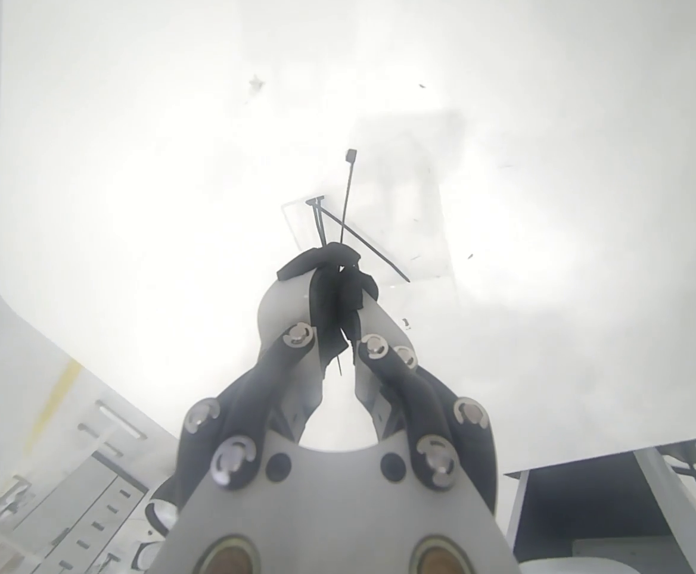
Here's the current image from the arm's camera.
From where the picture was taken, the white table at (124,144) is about 21.8 cm away.
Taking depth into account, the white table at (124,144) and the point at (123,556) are 331.9 cm apart.
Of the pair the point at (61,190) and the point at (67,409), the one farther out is the point at (67,409).
